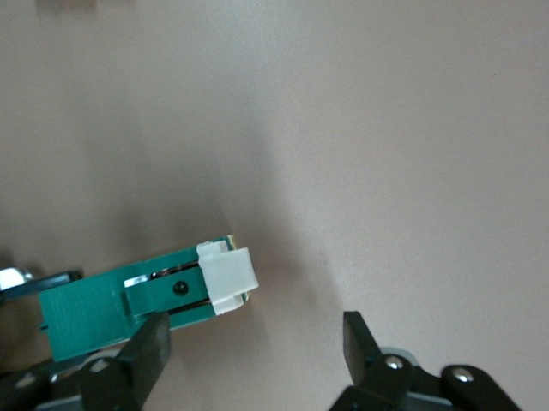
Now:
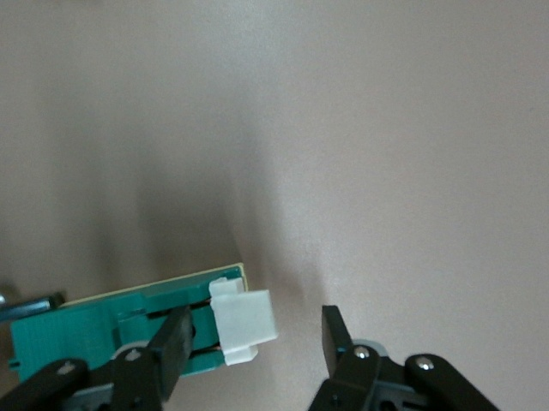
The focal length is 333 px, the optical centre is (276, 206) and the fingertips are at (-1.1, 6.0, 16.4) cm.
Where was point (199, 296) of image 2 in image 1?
[189, 257]
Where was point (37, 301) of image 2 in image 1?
[58, 276]
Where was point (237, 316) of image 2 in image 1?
[222, 271]
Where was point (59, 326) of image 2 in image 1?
[78, 294]
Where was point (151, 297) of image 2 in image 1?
[149, 261]
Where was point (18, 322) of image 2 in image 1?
[44, 292]
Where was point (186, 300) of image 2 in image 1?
[178, 261]
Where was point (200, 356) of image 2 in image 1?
[193, 309]
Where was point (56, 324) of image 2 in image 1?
[75, 292]
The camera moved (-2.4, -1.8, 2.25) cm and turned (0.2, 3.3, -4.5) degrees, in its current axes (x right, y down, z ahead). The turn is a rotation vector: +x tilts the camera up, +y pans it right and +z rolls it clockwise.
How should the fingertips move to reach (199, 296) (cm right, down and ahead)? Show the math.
Match in image 1: (189, 257)
Lens distortion: small
Without the rotation = (189, 257) rotated by (-0.2, -3.3, 4.5) degrees = (164, 251)
Shift in y = 251 - 296 = -45 px
Pixels from centre = 251 - 206 = 45 px
Depth = (focal length · move down - pixels from centre · move ahead) / shift = (333 · (-1.8) - 45 · 2.25) / (-45) = (-599.4 - 101.25) / (-45) = -700.65 / (-45) = 15.6 cm
Right of the camera = (x - centre x) · depth / focal length = (199 - 276) · 15.6 / 333 = -3.6 cm
Down from the camera = (y - centre y) · depth / focal length = (296 - 206) · 15.6 / 333 = 4.2 cm
Offset = (right, down, depth) - fingertips = (-3.6, 4.2, 15.6) - (-1.1, 6.0, 16.4) = (-2.5, -1.8, -0.8) cm
Between the fingers? no
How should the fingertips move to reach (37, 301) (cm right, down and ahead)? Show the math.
Match in image 1: (58, 276)
Lens distortion: small
Without the rotation = (58, 276) rotated by (-0.2, -3.3, 4.5) degrees = (24, 261)
Shift in y = 261 - 301 = -40 px
Pixels from centre = 261 - 206 = 55 px
Depth = (focal length · move down - pixels from centre · move ahead) / shift = (333 · (-1.8) - 55 · 2.25) / (-40) = (-599.4 - 123.75) / (-40) = -723.15 / (-40) = 18.1 cm
Right of the camera ≈ -13.2 cm
Down from the camera ≈ 5.2 cm
Offset = (right, down, depth) - fingertips = (-13.2, 5.2, 18.1) - (-1.1, 6.0, 16.4) = (-12.1, -0.8, 1.7) cm
Between the fingers? no
